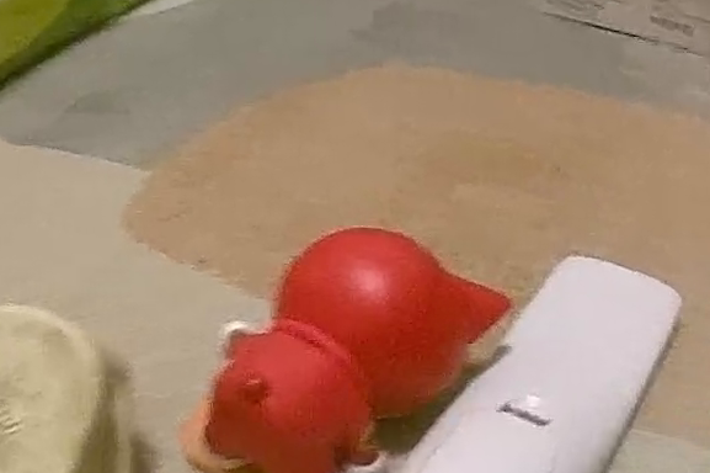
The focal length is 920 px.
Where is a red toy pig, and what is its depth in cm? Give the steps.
Pixel: (370, 331)
Edges: (255, 467), (421, 246)
Apparent span = sqrt((421 - 255)^2 + (467 - 246)^2) = 276 px
Physical span ≈ 6.2 cm
Depth = focal length * physical span / apparent span = 920 * 6.2 / 276 = 20.7 cm
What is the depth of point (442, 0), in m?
0.439
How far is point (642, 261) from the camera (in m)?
0.268
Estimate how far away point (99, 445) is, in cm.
17.9
